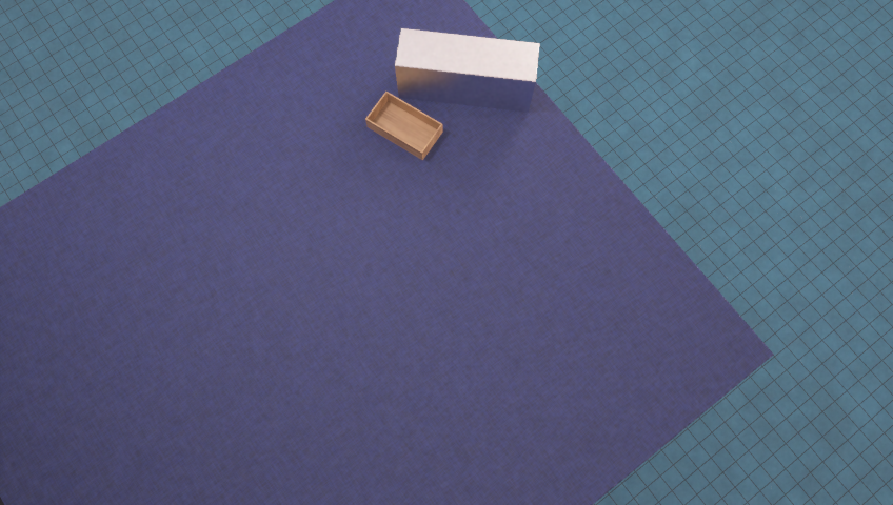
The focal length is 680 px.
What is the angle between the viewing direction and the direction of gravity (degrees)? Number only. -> 16
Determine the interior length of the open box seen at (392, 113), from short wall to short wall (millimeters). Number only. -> 82
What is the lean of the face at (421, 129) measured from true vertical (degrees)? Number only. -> 90
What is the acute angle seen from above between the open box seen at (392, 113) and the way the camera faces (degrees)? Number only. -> 58
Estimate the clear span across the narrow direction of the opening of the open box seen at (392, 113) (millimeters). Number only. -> 43
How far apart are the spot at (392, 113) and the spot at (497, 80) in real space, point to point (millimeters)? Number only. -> 148
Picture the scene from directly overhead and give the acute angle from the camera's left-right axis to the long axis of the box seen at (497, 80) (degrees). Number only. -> 7
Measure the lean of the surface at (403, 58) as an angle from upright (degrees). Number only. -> 90
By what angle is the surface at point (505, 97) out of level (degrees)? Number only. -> 90
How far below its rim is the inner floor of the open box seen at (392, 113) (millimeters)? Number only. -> 21
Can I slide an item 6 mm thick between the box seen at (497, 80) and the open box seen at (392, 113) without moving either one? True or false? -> true
